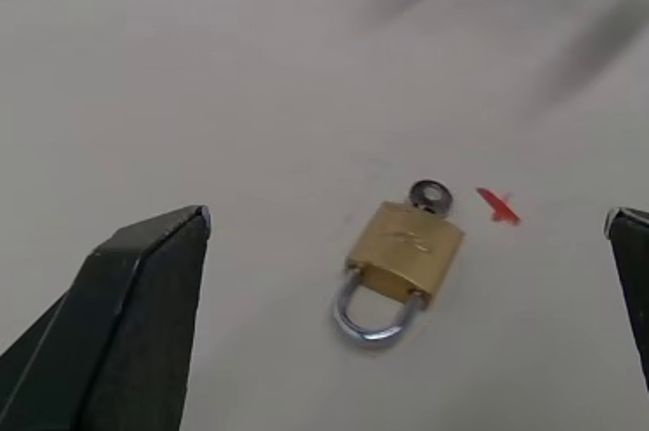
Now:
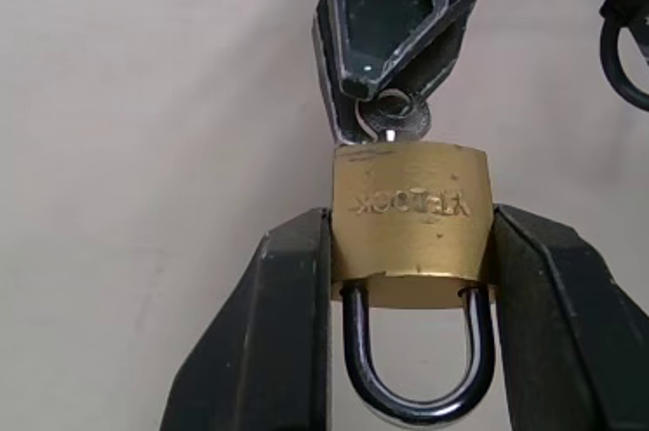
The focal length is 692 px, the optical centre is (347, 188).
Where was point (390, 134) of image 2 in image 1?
moved
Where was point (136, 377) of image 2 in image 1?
[345, 260]
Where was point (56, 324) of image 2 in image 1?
[274, 195]
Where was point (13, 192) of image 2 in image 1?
[252, 80]
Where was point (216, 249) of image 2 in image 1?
[445, 163]
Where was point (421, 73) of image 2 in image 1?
moved
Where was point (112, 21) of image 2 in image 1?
out of view
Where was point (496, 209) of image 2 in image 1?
on the gripper
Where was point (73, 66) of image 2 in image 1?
out of view
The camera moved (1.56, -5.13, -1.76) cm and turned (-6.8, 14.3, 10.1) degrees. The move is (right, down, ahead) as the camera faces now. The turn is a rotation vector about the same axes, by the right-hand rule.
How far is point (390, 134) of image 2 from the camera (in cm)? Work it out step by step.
Same point in image 1: it moved, so can't triangulate
Estimated depth ≈ 10.4 cm
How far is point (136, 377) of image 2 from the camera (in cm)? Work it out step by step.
Same point in image 1: (345, 260)
Lens distortion: small
Corrected for the turn = (345, 260) rotated by (6.8, -14.3, -10.1) degrees = (176, 193)
Shift in y = 193 - 377 = -184 px
Pixels from centre = 193 - 188 = 5 px
Depth = (focal length × move down - pixels from centre × move ahead) / shift = (692 × (-5.13) - 5 × (-1.76)) / (-184) = (-3549.96 - (-8.8)) / (-184) = -3541.16 / (-184) = 19.2 cm
